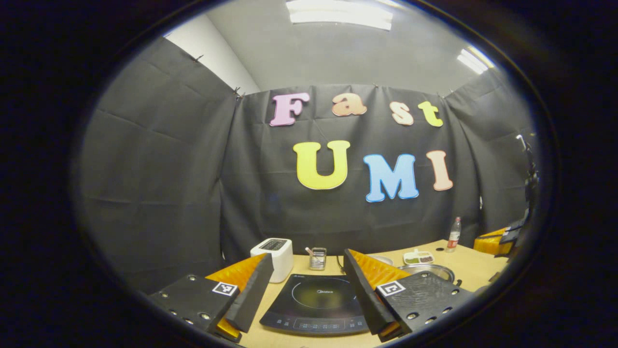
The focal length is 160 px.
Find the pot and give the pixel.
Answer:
(431, 269)

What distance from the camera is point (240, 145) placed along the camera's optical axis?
101.7 cm

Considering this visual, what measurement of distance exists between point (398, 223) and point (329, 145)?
0.72 metres

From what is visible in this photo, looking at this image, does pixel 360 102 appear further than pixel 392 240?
Yes

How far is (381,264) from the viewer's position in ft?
0.34

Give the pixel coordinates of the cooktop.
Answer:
(316,296)

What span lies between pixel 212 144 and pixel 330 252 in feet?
3.70

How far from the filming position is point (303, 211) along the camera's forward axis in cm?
90.8

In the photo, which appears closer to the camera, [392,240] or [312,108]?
[392,240]

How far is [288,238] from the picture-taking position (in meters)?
0.89

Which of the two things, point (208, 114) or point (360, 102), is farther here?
point (360, 102)

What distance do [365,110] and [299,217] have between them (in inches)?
38.50

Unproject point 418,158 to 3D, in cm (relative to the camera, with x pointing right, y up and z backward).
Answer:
(75.7, 14.6, -86.8)

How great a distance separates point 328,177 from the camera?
92.1cm

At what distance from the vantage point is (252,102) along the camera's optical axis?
114.0cm

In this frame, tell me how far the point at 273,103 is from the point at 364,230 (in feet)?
4.11

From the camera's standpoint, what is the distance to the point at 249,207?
0.94 metres

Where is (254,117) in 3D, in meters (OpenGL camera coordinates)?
(-0.434, 0.536, -1.087)

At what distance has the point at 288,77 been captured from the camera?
2170mm
